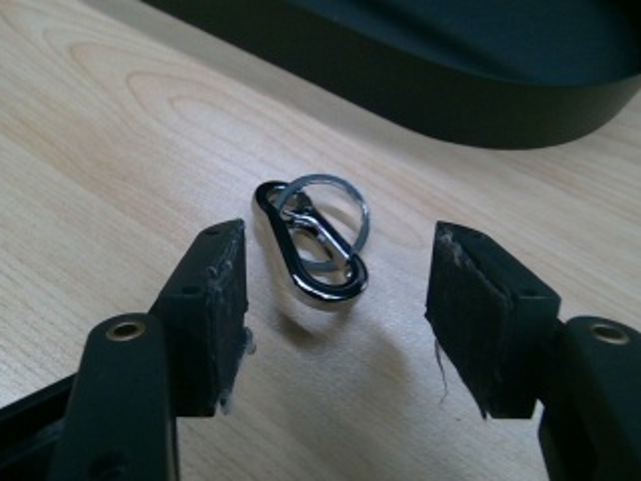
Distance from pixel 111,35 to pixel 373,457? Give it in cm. It comes to 17.9 cm.
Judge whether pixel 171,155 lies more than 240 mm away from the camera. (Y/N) N
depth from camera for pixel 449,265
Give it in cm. 8.9 cm, roughly.
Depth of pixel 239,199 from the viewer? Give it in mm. 138 mm, roughly.
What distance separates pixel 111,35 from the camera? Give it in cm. Approximately 17.1 cm.
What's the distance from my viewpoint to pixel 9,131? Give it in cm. About 14.3 cm.
